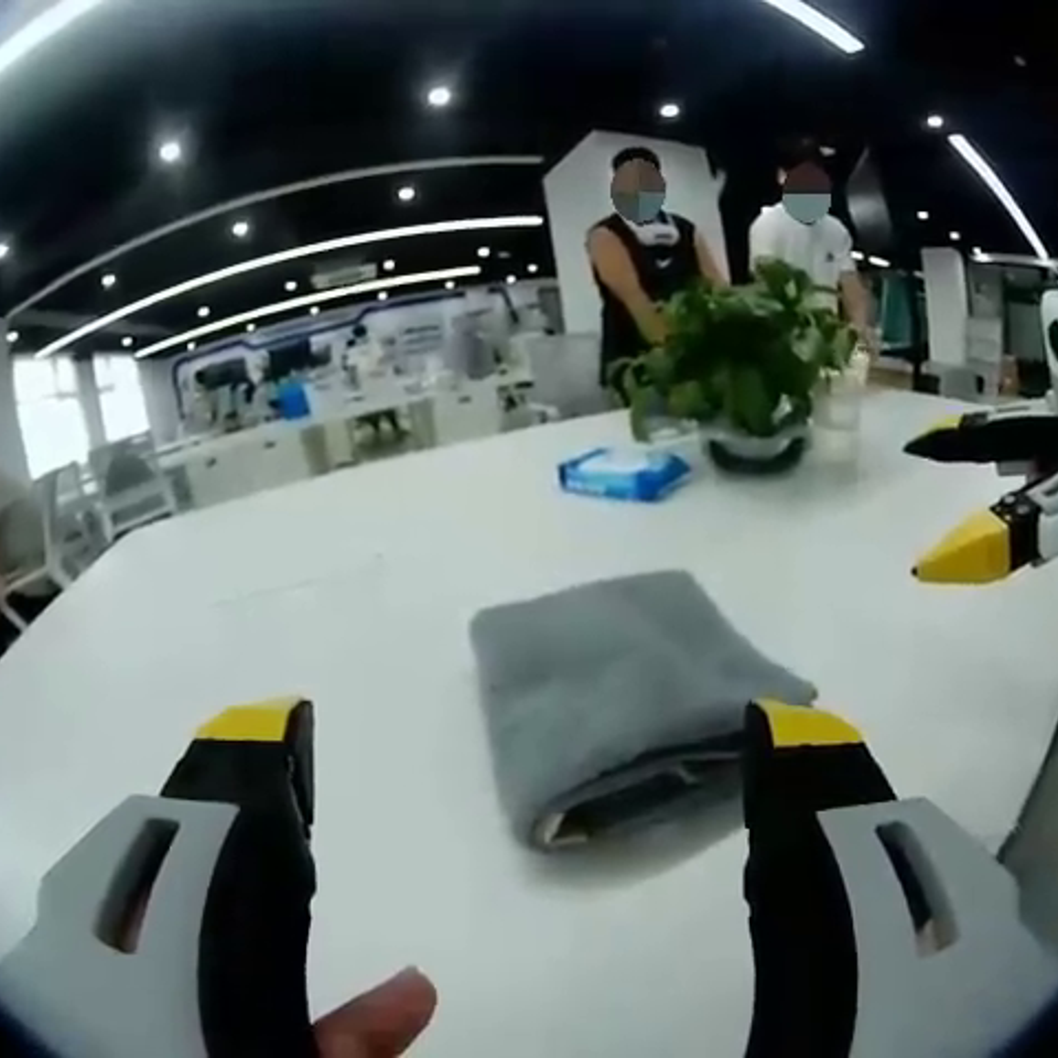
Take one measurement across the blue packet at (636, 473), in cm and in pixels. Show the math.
True span ~ 18.9 cm
Edge pixels: (558, 473), (688, 473)
Span in pixels = 688 - 558 = 130 px
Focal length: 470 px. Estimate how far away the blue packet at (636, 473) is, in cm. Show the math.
Depth = focal length * true span / span in pixels = 470 * 18.9 / 130 = 68.3 cm
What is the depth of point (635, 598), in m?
0.30
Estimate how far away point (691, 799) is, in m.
0.19
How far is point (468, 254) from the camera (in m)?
5.41
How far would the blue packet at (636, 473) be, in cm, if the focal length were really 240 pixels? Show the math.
Depth = focal length * true span / span in pixels = 240 * 18.9 / 130 = 34.9 cm
